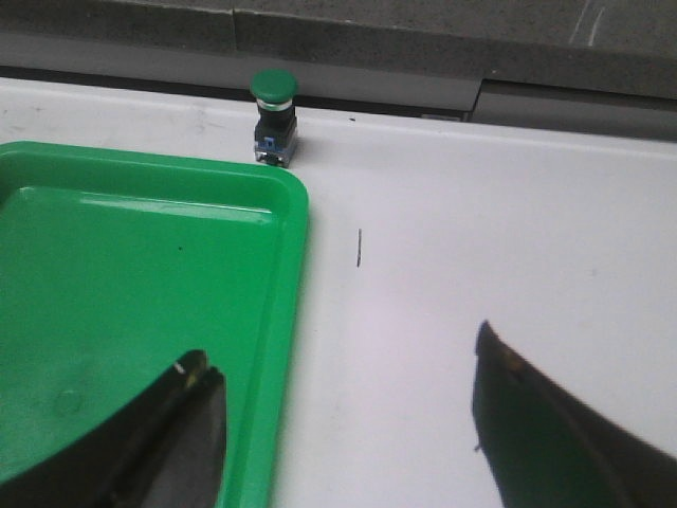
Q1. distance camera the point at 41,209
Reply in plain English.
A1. Roughly 41.3 centimetres.

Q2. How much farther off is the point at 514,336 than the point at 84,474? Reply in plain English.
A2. Something like 30.7 centimetres.

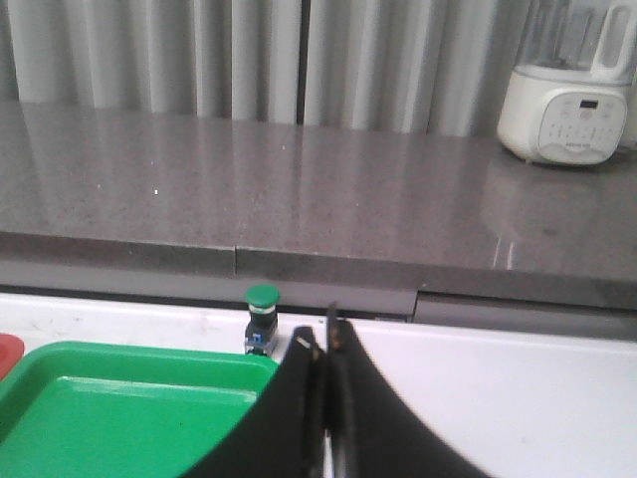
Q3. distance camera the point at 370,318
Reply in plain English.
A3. Roughly 63.4 centimetres.

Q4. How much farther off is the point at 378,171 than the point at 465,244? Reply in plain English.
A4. Something like 24.0 centimetres.

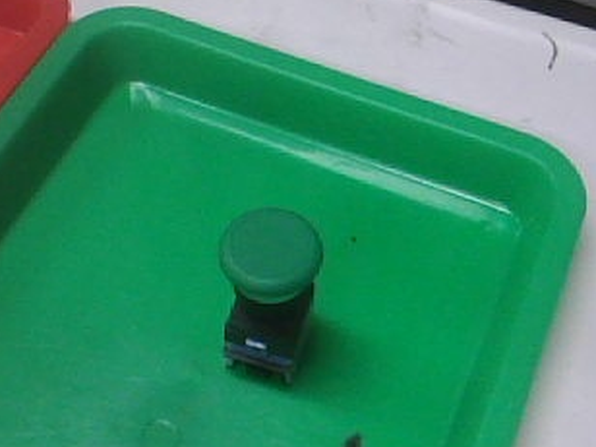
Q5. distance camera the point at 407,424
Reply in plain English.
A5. Roughly 38.7 centimetres.

